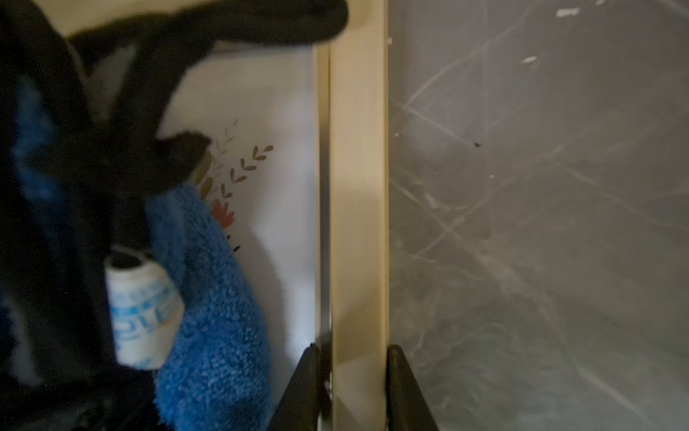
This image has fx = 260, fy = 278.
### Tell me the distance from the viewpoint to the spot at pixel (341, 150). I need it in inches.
3.3

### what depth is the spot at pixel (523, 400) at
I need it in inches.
3.7

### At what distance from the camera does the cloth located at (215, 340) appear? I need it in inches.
3.3

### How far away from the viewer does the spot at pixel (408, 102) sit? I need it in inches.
3.8

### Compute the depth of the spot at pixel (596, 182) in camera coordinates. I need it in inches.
3.4

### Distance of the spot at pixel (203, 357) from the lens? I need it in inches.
3.2

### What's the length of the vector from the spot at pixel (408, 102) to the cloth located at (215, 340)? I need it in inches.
3.9

